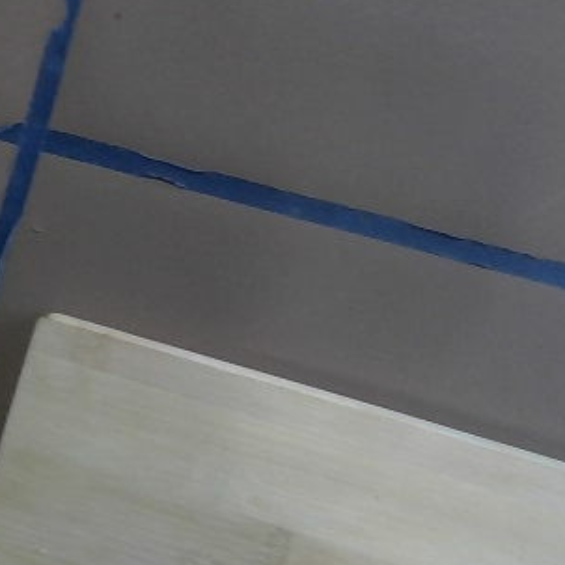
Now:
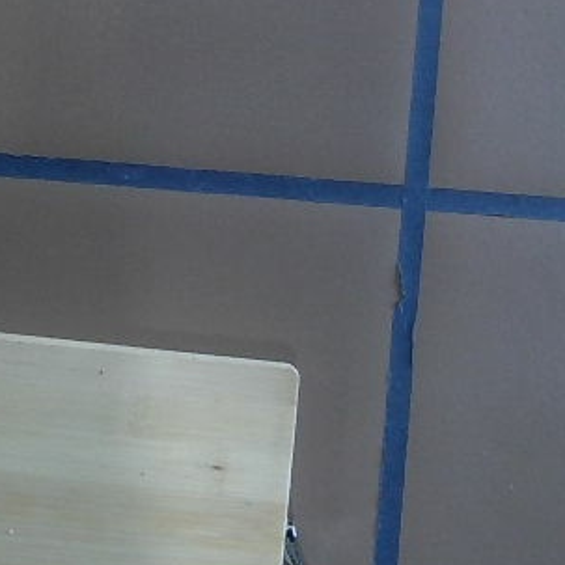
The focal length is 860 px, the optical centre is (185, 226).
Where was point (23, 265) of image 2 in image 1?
out of view
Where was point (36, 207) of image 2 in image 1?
out of view
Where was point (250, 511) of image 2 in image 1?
out of view
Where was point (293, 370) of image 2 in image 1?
out of view
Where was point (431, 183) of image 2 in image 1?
out of view
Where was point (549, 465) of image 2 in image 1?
out of view
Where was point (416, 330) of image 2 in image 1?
out of view
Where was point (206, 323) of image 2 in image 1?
out of view
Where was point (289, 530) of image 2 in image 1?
out of view
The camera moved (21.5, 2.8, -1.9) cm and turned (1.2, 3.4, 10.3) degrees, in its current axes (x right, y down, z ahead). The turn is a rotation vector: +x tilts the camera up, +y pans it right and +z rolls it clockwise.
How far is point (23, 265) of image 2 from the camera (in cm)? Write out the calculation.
In image 1: out of view, so can't triangulate
Depth ≈ 37.2 cm
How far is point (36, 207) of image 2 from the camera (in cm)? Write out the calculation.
In image 1: out of view, so can't triangulate
Depth ≈ 37.3 cm
